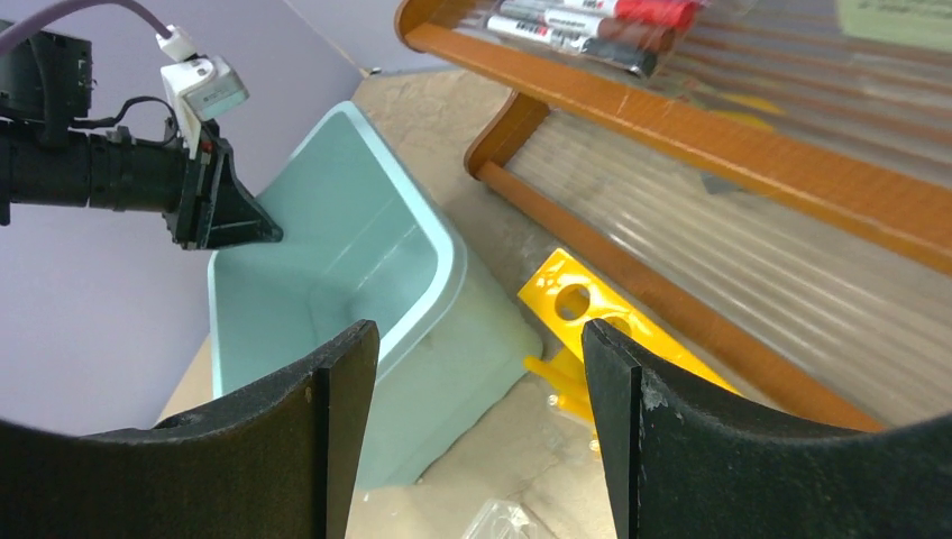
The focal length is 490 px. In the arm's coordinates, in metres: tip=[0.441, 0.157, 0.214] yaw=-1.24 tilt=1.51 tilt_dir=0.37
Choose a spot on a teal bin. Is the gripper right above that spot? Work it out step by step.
Teal bin: at (372, 261)
Spot straight below the gripper: (684, 458)
Offset right in the picture: about -0.273 m
Offset up in the picture: about 0.243 m
Picture right, in the arm's axes = (cos(yaw), sin(yaw)) = (cos(-1.24), sin(-1.24)) = (0.325, -0.946)
Picture up, in the arm's axes = (-sin(yaw), cos(yaw)) = (0.946, 0.325)
Move = offset right * picture right + offset up * picture up = -0.273 * (0.325, -0.946) + 0.243 * (0.946, 0.325) = (0.141, 0.337) m
Goal = tip + move = (0.441, 0.157) + (0.141, 0.337) = (0.582, 0.494) m
Distance to move = sqrt(0.141^2 + 0.337^2) = 0.365 m
Lined up (within 0.02 m)? 0.365 >= 0.02, so no
